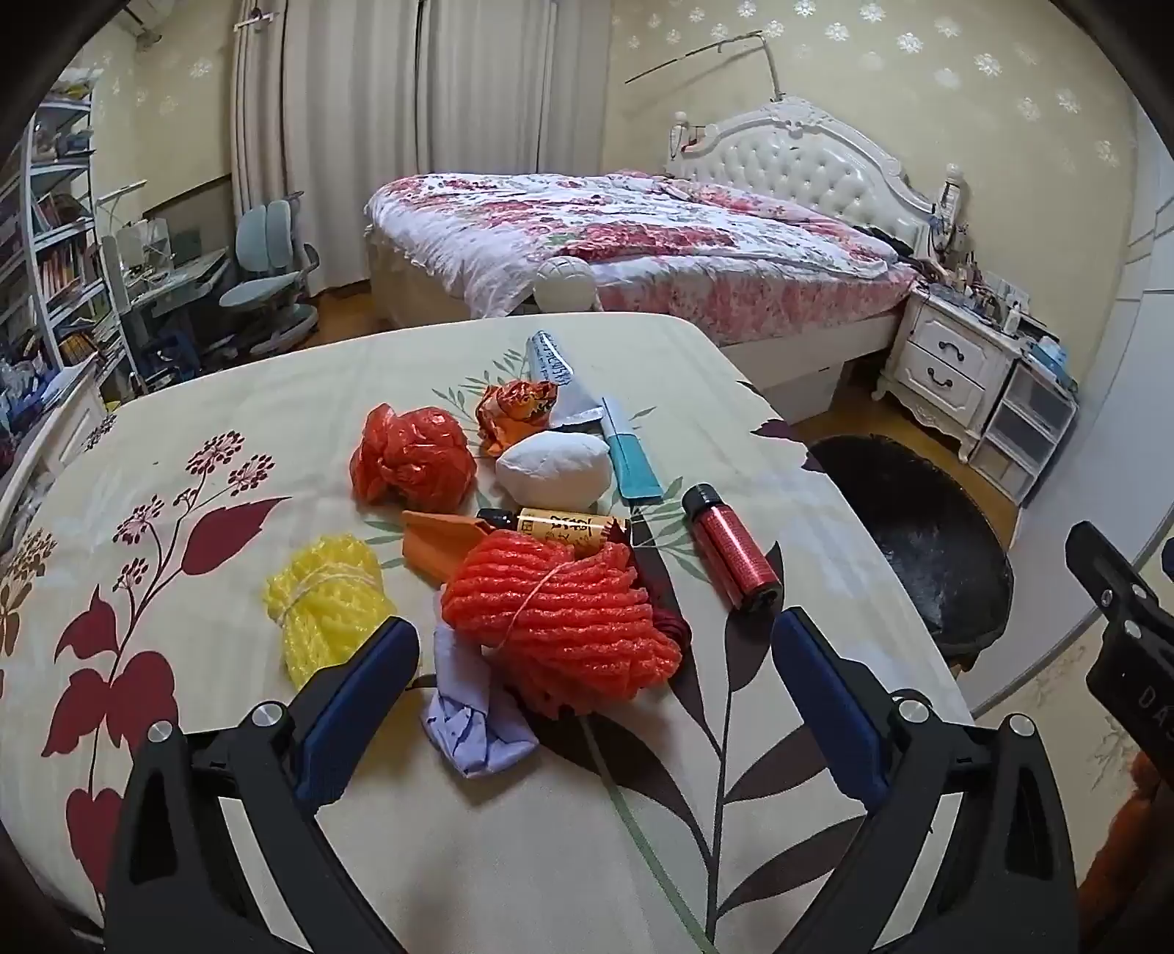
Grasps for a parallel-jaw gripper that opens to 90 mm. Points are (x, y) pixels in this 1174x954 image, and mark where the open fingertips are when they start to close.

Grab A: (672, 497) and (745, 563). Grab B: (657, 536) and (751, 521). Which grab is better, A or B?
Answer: B

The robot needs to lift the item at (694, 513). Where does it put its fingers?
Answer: [[646, 524], [790, 566]]

